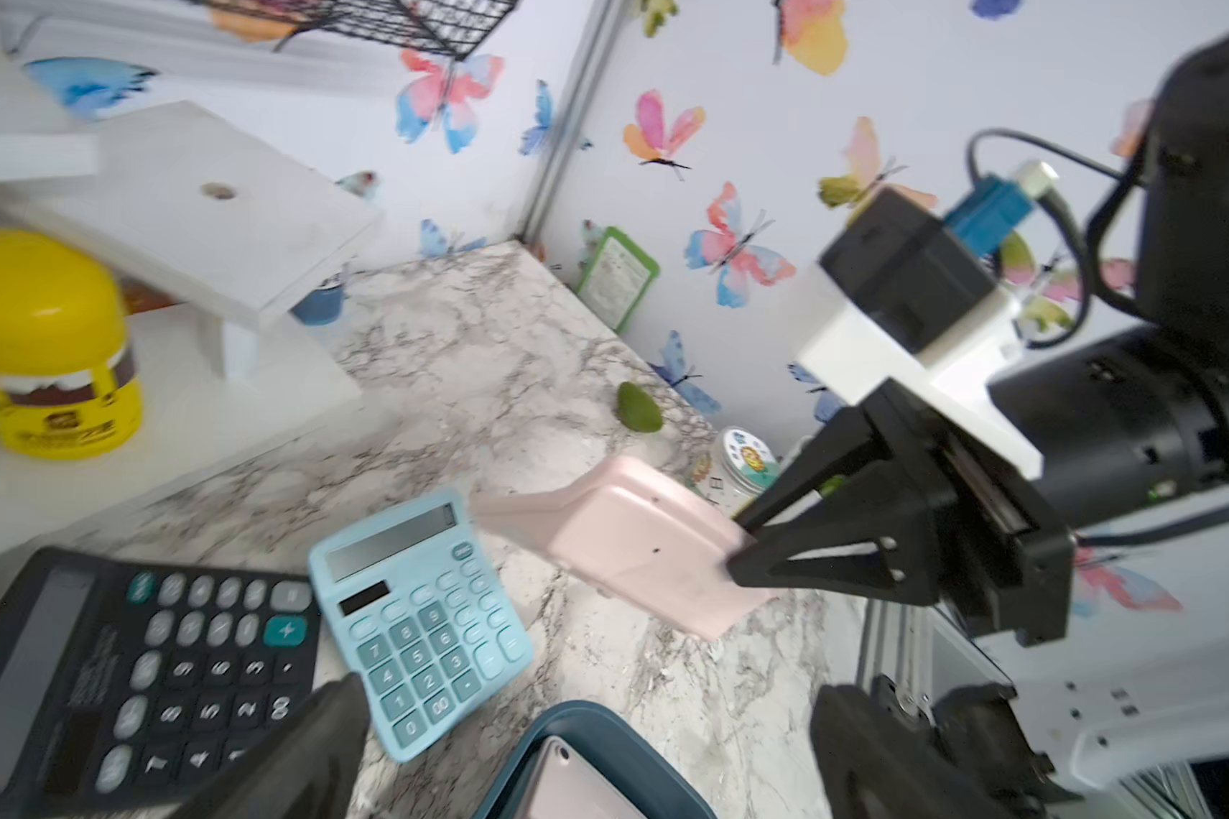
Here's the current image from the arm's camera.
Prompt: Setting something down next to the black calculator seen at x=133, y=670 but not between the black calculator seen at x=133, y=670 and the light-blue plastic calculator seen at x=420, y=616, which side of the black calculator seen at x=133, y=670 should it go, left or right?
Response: Left

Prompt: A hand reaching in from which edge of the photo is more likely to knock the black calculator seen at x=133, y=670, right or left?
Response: Left

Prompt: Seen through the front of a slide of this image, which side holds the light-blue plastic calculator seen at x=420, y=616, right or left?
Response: Left

